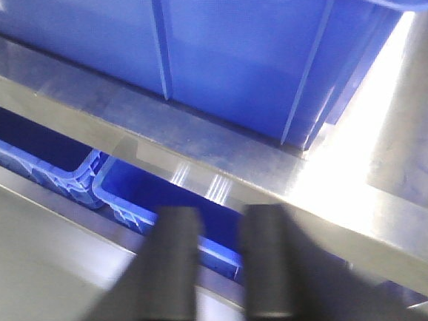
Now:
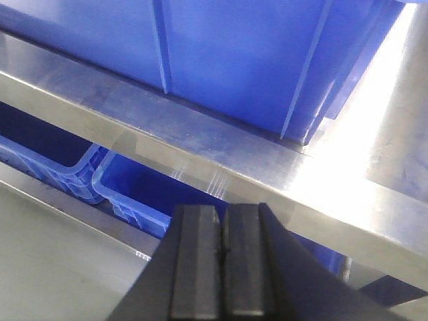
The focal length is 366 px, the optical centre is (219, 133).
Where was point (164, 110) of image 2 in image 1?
[164, 116]
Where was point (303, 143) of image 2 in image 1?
[303, 149]
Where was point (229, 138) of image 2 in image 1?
[229, 144]
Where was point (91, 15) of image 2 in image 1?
[92, 21]
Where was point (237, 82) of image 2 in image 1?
[237, 88]
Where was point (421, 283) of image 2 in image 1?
[422, 288]
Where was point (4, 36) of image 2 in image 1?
[6, 43]
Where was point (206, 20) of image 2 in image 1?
[207, 27]
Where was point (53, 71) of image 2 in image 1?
[54, 77]
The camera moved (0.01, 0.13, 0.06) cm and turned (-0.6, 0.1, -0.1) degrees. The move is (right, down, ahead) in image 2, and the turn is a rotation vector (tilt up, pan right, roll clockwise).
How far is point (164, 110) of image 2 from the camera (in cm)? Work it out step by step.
In image 1: (164, 116)
Lens distortion: small
Without the rotation = (164, 116) rotated by (0.6, -0.1, 0.1) degrees = (163, 112)
Parallax in y = 112 − 110 = 2 px, too small to triangulate
Depth ≈ 28.7 cm
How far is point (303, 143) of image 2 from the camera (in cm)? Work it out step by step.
In image 1: (303, 149)
Lens distortion: small
Without the rotation = (303, 149) rotated by (0.6, -0.1, 0.1) degrees = (302, 145)
Parallax in y = 145 − 143 = 2 px, too small to triangulate
Depth ≈ 28.7 cm
